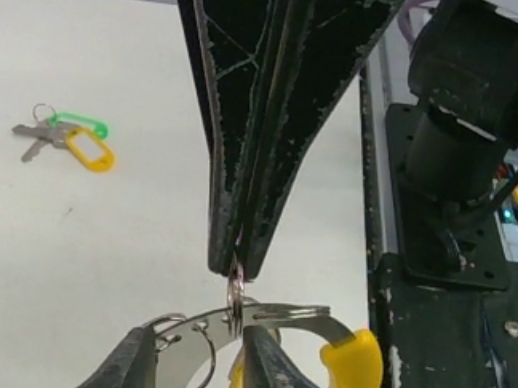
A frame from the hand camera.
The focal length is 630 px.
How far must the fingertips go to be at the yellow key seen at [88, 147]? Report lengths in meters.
0.355 m
